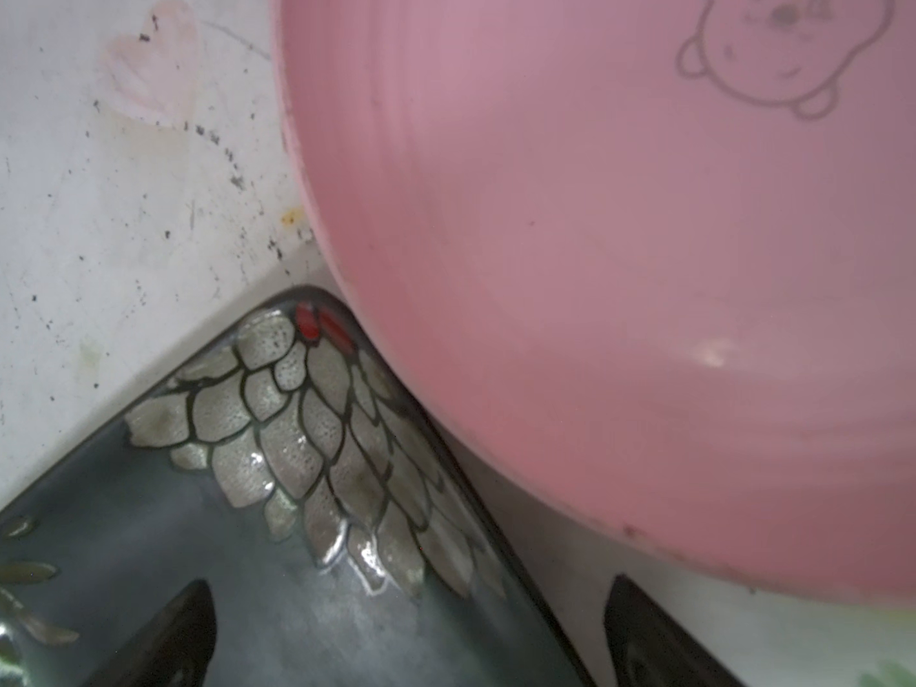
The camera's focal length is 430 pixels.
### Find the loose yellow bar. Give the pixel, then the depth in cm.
No loose yellow bar in this image.

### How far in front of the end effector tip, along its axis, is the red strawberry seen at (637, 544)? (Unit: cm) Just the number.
Not in frame.

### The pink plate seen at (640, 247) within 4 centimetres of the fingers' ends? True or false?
False.

